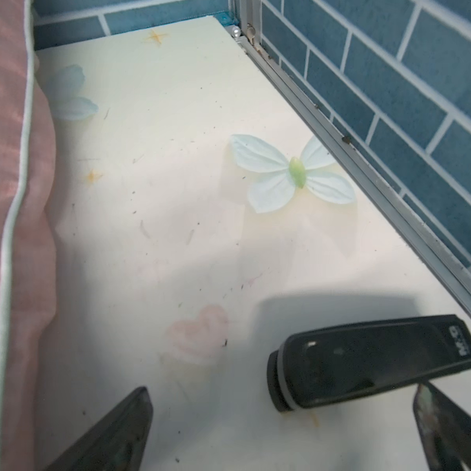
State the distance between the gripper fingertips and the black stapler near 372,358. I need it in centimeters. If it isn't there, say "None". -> 4.8 cm
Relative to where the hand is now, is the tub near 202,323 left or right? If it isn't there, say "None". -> None
